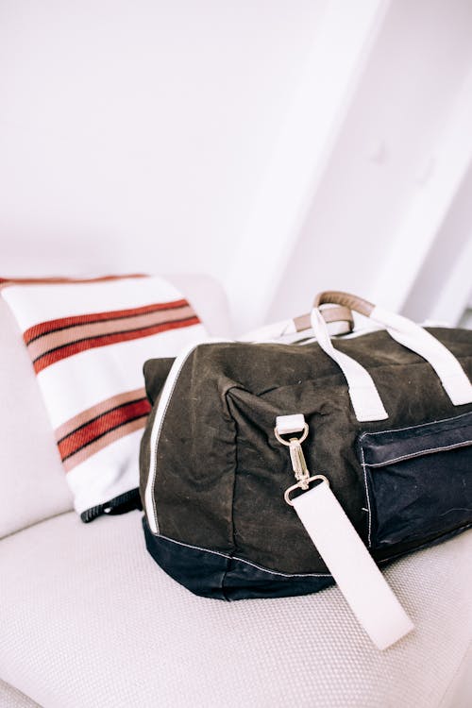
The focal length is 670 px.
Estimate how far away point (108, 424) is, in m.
0.89
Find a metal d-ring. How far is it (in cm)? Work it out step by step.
Location: (303, 486)
Edges: (283, 497), (324, 475)
Apparent span = √((324 - 283)² + (497 - 475)²) = 47 px
Physical span ≈ 4.8 cm
Distance = focal length · physical span / apparent span = 670 · 4.8 / 47 = 68.4 cm
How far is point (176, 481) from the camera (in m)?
0.75
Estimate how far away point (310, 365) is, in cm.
78.9
